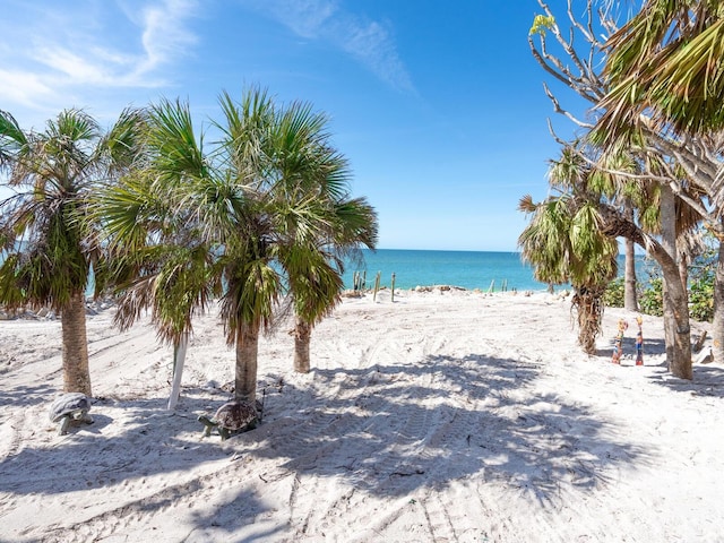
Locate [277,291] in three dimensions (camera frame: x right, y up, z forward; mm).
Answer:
(-982, -231, 4438)

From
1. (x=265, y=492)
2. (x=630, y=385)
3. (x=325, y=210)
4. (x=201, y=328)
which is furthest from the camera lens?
(x=201, y=328)

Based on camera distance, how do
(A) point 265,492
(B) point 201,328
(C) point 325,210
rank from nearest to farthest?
(A) point 265,492 → (C) point 325,210 → (B) point 201,328

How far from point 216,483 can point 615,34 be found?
245 inches

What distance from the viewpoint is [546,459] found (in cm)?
462

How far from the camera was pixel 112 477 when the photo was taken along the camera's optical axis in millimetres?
4215

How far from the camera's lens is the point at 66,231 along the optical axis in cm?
530

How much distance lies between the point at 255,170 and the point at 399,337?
773 centimetres

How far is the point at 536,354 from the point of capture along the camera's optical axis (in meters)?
9.38

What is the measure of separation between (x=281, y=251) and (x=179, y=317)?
52.5 inches

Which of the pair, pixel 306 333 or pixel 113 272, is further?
pixel 306 333

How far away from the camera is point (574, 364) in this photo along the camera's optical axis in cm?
838

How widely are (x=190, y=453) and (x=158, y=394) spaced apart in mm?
2644

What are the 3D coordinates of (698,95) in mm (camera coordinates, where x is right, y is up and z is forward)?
(2564, 1340, 2900)

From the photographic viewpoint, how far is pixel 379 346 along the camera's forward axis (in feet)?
33.3

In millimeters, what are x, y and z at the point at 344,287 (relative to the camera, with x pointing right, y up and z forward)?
(-242, -226, 5250)

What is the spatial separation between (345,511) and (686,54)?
4670 millimetres

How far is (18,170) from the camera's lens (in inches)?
207

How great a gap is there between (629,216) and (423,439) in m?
7.38

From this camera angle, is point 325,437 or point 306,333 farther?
point 306,333

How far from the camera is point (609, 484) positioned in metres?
4.10

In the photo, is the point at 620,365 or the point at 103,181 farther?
the point at 620,365

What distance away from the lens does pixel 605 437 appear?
5.14 m
